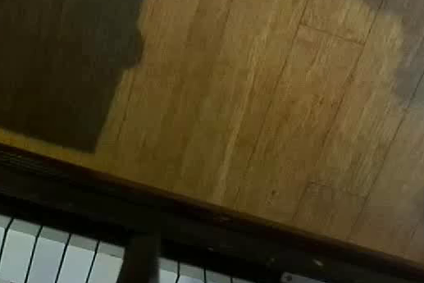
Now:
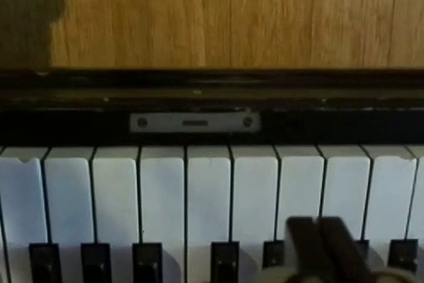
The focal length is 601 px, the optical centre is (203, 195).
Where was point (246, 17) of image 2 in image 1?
[280, 113]
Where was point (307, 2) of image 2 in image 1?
[330, 117]
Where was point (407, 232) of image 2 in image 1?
out of view
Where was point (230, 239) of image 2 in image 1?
out of view
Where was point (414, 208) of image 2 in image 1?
out of view
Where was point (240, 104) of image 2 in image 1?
out of view
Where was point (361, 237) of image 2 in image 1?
out of view
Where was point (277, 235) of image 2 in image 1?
out of view
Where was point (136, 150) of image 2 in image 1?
out of view
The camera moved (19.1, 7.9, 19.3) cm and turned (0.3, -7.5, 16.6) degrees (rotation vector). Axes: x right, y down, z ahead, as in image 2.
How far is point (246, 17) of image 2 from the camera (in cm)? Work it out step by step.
Match in image 1: (280, 113)
Lens distortion: small
Corrected for the turn = (280, 113) rotated by (-0.3, 7.5, -16.6) degrees = (333, 84)
Disparity in x = 333 - 246 = 87 px
Pixels from centre = 333 - 203 = 130 px
Depth = (focal length * move right - pixels from centre * move ahead) / disparity = (601 * 19.1 - 130 * 19.3) / 87 = (11479.1 - 2509) / 87 = 8970.1 / 87 = 103.1 cm
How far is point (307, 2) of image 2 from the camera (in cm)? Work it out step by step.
Match in image 1: (330, 117)
Lens distortion: small
Corrected for the turn = (330, 117) rotated by (-0.3, 7.5, -16.6) degrees = (385, 72)
Disparity in x = 385 - 307 = 78 px
Pixels from centre = 385 - 203 = 182 px
Depth = (focal length * move right - pixels from centre * move ahead) / disparity = (601 * 19.1 - 182 * 19.3) / 78 = (11479.1 - 3512.6) / 78 = 7966.5 / 78 = 102.1 cm
